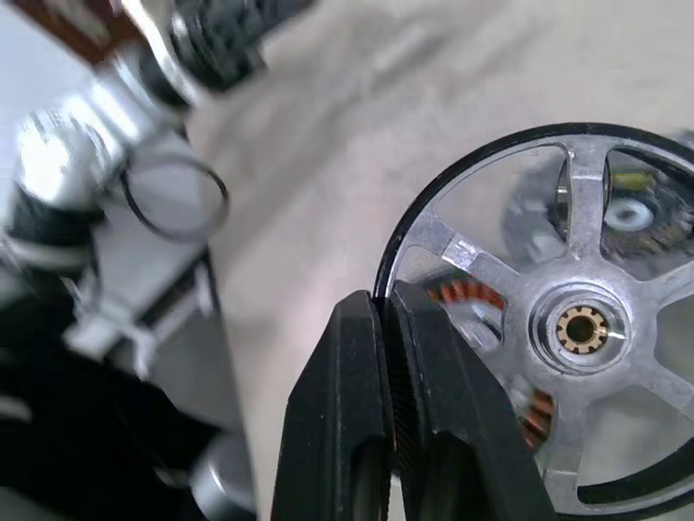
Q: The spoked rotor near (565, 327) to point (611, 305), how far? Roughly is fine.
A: 1 centimeter
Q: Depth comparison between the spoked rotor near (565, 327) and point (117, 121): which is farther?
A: Point (117, 121)
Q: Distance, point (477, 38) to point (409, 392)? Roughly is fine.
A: 31 centimeters
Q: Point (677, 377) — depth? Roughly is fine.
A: 9 centimeters
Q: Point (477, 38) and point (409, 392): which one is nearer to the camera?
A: Point (409, 392)
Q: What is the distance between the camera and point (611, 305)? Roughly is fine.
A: 9 centimeters
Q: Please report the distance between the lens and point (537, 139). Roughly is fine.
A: 9 centimeters
